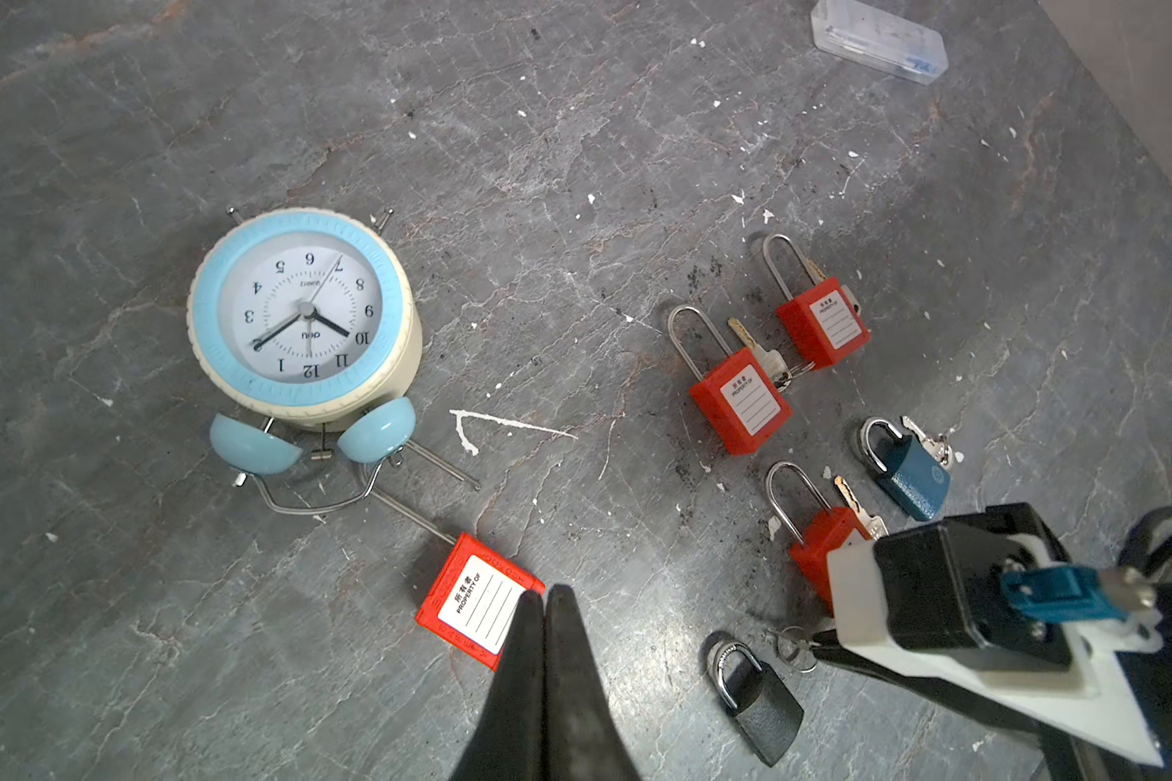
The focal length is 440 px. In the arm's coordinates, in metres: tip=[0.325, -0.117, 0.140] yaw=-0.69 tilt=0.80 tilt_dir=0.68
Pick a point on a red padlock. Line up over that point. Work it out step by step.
Red padlock: pixel (477, 602)
Going straight down, the gripper lands at: (491, 570)
Error right in the image ≈ -0.005 m
Error up in the image ≈ -0.012 m
Image right, in the arm's axes = (cos(yaw), sin(yaw)) = (cos(-0.69), sin(-0.69)) = (0.771, -0.637)
Image up, in the arm's axes = (-sin(yaw), cos(yaw)) = (0.637, 0.771)
Move = error right · image right + error up · image up = -0.005 · (0.771, -0.637) + (-0.012) · (0.637, 0.771) = (-0.011, -0.006) m
Target = tip + move = (0.325, -0.117) + (-0.011, -0.006) = (0.314, -0.123) m
Length of the move = √((-0.011)² + (-0.006)²) = 0.013 m
Already lined up (within 0.02 m)? 0.013 < 0.02, so yes
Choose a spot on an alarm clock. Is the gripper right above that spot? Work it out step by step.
Alarm clock: pixel (304, 319)
Going straight down, the gripper lands at: (491, 570)
Error right in the image ≈ -0.081 m
Error up in the image ≈ 0.092 m
Image right, in the arm's axes = (cos(yaw), sin(yaw)) = (cos(-0.69), sin(-0.69)) = (0.771, -0.637)
Image up, in the arm's axes = (-sin(yaw), cos(yaw)) = (0.637, 0.771)
Move = error right · image right + error up · image up = -0.081 · (0.771, -0.637) + 0.092 · (0.637, 0.771) = (-0.004, 0.123) m
Target = tip + move = (0.325, -0.117) + (-0.004, 0.123) = (0.321, 0.006) m
Length of the move = √((-0.004)² + 0.123²) = 0.123 m
Lined up (within 0.02 m)? 0.123 ≥ 0.02, so no
